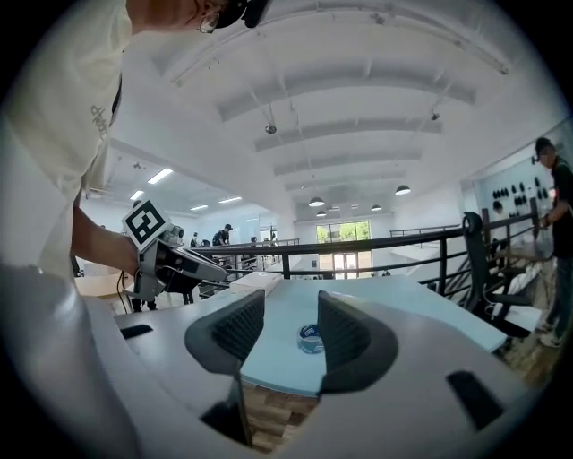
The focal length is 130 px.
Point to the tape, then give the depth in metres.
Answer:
[311,338], 0.330 metres

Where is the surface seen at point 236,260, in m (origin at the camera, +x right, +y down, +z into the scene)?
(-1.187, 0.761, 2.922)

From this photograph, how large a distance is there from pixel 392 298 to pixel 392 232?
651.2cm

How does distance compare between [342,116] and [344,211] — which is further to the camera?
[344,211]

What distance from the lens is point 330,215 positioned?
6268mm

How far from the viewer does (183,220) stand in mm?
5551

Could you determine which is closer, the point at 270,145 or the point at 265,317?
the point at 265,317

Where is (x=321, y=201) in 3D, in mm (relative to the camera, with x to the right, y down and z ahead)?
(1084, -849, 4376)

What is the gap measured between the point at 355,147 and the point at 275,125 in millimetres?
2596

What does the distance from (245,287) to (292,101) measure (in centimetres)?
320.9

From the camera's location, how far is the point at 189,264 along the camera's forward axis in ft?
0.64

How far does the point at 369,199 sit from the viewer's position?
5.83 m

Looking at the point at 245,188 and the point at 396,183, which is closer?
the point at 245,188

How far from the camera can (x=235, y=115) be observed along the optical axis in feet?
7.00

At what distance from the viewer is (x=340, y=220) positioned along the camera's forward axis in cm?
619.6

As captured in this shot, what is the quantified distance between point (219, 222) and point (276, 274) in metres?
5.96

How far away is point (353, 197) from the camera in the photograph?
6010 millimetres

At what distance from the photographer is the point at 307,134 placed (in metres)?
3.16
